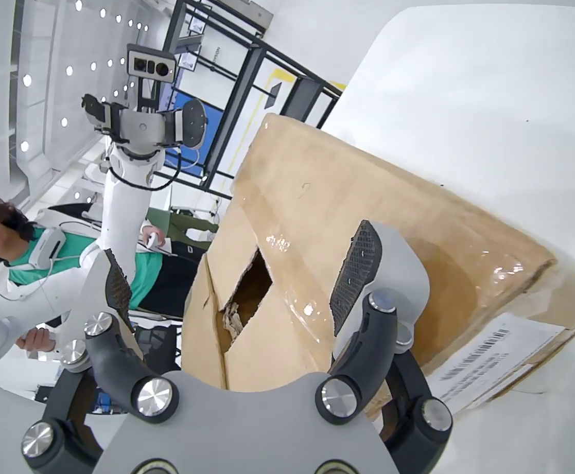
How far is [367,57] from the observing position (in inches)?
16.23

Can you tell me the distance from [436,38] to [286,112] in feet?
4.325

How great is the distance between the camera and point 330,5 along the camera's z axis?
6.623 ft

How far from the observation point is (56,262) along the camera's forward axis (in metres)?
0.823

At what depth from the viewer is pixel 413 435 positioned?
66 millimetres

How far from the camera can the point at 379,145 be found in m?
0.352

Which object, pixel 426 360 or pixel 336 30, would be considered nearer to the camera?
pixel 426 360

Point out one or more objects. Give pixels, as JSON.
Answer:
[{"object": "white label", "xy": [491, 357]}, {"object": "cardboard box", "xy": [331, 186]}]

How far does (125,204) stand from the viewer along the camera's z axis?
442mm

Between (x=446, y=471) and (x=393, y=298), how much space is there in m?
0.234

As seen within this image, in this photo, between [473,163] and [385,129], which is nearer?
[473,163]

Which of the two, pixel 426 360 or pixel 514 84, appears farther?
pixel 514 84

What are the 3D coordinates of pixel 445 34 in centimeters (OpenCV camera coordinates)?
(19.4, -24.8, 29.3)

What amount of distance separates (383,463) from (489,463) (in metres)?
0.217

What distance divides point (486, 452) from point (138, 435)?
25.5 centimetres

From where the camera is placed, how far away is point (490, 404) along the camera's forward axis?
0.627 feet

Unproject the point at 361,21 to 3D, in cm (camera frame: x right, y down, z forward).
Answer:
(50.0, -145.8, 161.5)

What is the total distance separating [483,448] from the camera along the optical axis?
18.6cm
